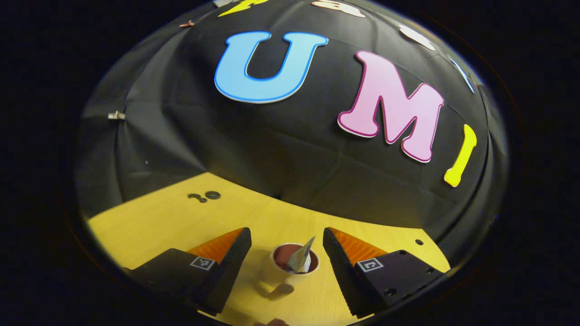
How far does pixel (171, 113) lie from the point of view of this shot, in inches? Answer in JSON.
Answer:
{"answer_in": 16}
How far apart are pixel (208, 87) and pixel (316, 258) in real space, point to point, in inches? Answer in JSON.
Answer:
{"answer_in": 23}
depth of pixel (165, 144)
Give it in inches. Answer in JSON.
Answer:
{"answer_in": 17}
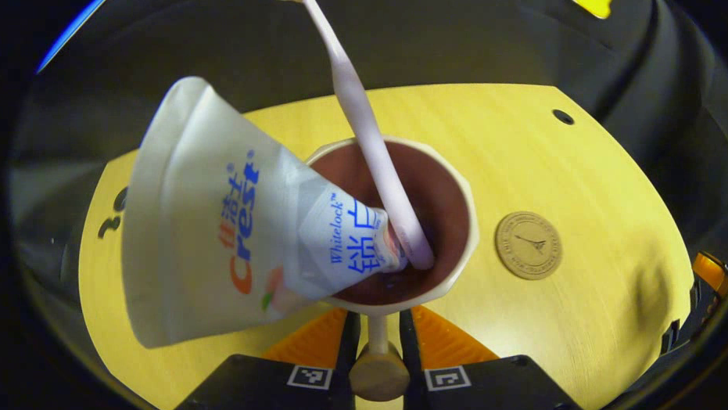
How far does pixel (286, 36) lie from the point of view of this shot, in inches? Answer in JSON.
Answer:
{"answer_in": 9}
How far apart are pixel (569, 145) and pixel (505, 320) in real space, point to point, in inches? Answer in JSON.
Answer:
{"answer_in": 14}
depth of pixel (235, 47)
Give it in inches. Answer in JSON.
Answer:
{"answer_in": 9}
